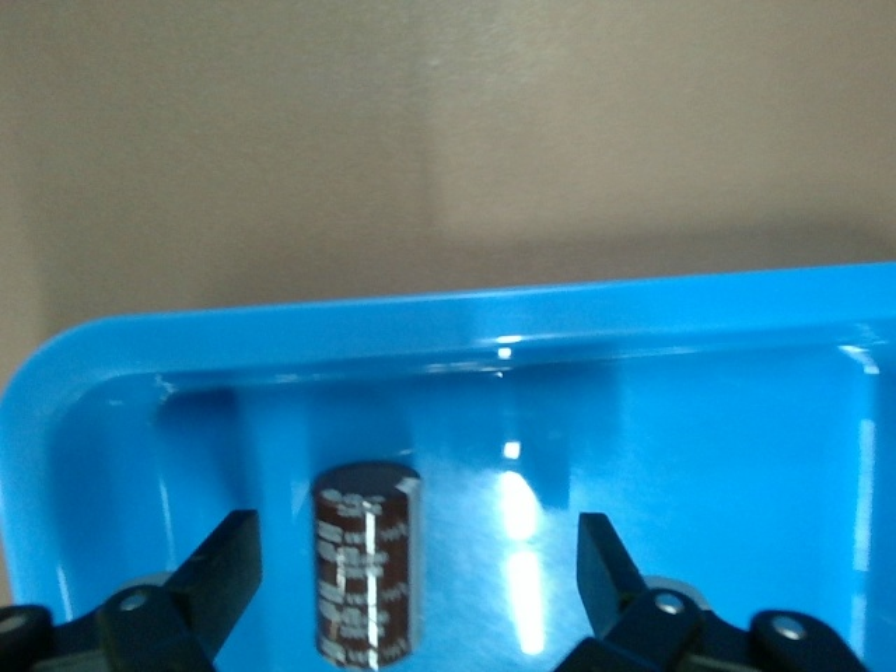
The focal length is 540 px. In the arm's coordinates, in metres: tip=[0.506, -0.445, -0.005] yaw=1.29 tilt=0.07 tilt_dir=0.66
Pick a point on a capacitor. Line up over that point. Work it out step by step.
Capacitor: pixel (368, 549)
Where the gripper would land: (418, 547)
Gap right in the picture ≈ -0.012 m
Gap up in the picture ≈ 0.014 m
Picture right, in the arm's axes = (cos(yaw), sin(yaw)) = (cos(1.29), sin(1.29)) = (0.277, 0.961)
Picture up, in the arm's axes = (-sin(yaw), cos(yaw)) = (-0.961, 0.277)
Move = gap right × picture right + gap up × picture up = -0.012 × (0.277, 0.961) + 0.014 × (-0.961, 0.277) = (-0.017, -0.008) m
New position = tip + move = (0.506, -0.445) + (-0.017, -0.008) = (0.489, -0.453) m
Distance to move = √((-0.017)² + (-0.008)²) = 0.019 m
Lined up before the move (within 0.02 m)? 0.019 < 0.02, so yes
